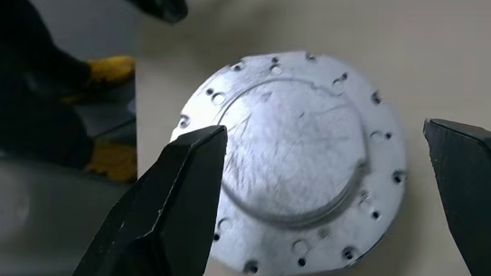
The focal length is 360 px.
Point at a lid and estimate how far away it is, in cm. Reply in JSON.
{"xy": [294, 164], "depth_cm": 12.9}
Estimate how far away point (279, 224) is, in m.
0.123
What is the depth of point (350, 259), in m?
0.118
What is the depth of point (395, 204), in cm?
12.5
